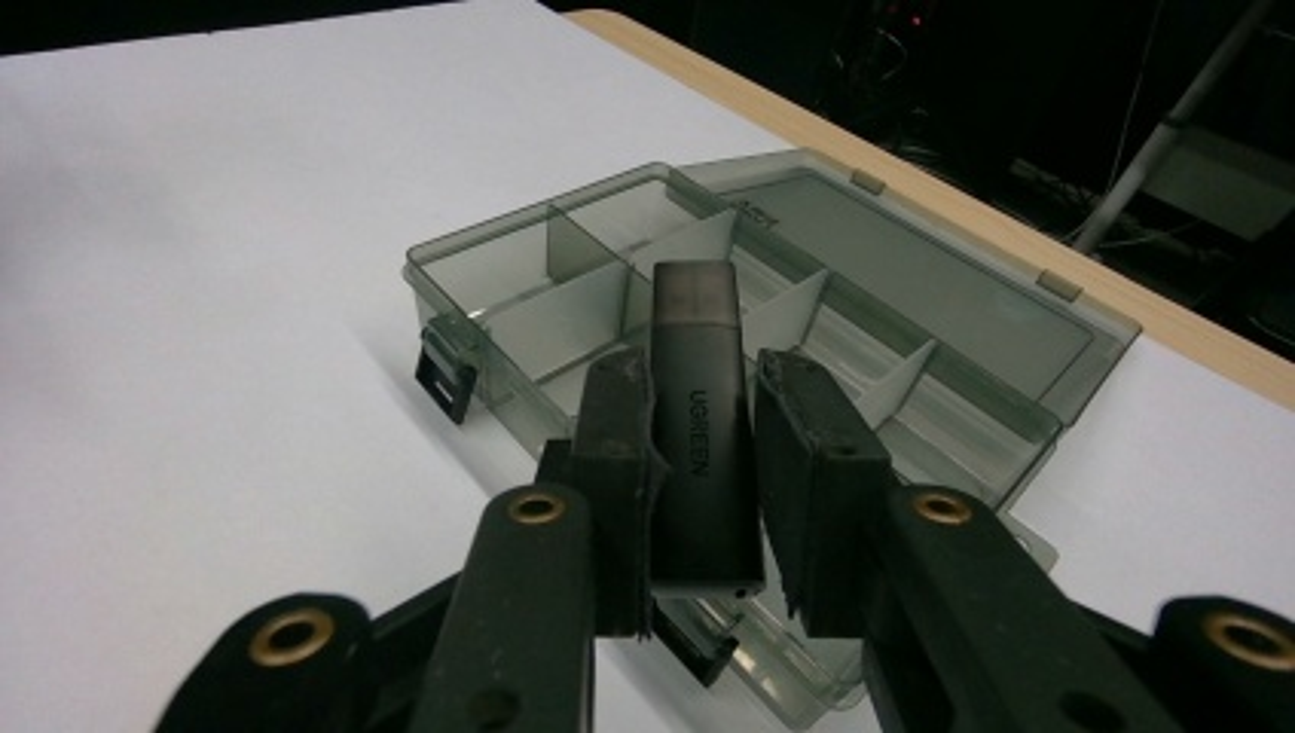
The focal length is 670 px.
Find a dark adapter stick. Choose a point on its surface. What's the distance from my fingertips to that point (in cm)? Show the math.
Where the fingertips would meet: pixel (699, 404), depth ~ 11.2 cm
Dark adapter stick: pixel (707, 557), depth ~ 8.3 cm
Ahead = object depth - fingertip depth = 8.3 - 11.2 = -2.9 cm
Right of the fingertips ~ -0.1 cm
Down from the fingertips ~ 1.8 cm
Straight-line distance = sqrt(ahead**2 + right**2 + down**2) = sqrt((-2.9)**2 + (-0.1)**2 + 1.8**2) = 3.4 cm
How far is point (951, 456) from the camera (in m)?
0.249
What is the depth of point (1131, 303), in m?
0.384
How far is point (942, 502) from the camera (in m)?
0.069
